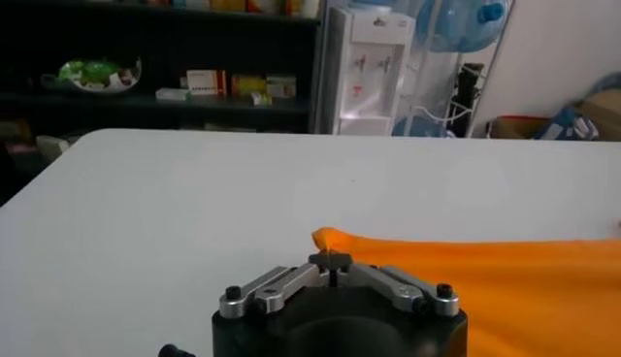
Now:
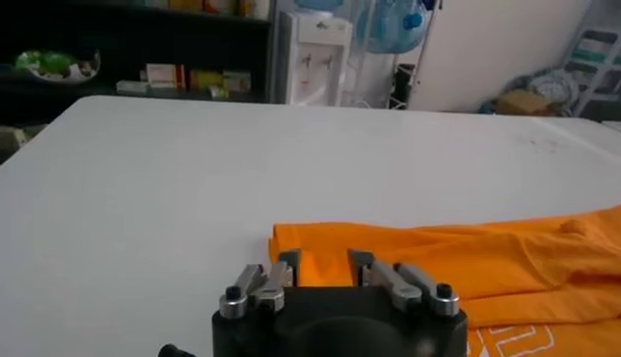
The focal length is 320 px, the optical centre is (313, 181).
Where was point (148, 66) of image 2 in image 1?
[189, 73]
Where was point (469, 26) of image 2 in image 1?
[552, 16]
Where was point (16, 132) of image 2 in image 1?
[60, 143]
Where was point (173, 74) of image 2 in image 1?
[214, 80]
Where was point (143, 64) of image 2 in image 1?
[183, 70]
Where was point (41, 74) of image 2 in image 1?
[82, 84]
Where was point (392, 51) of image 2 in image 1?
[458, 50]
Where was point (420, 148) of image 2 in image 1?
[575, 216]
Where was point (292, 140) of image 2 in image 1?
[374, 203]
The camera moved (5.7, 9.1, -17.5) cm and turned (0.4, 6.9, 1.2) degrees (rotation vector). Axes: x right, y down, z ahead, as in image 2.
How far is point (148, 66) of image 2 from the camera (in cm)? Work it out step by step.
Match in image 1: (189, 73)
Lens distortion: small
Without the rotation = (189, 73) rotated by (-0.4, -6.9, -1.2) degrees = (140, 73)
Parallax in x = 140 − 148 = -8 px, too small to triangulate
Depth ≈ 158.6 cm
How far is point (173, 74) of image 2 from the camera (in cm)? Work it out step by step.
Match in image 1: (214, 80)
Lens distortion: small
Without the rotation = (214, 80) rotated by (-0.4, -6.9, -1.2) degrees = (168, 80)
Parallax in y = 80 − 74 = 6 px, too small to triangulate
Depth ≈ 163.7 cm
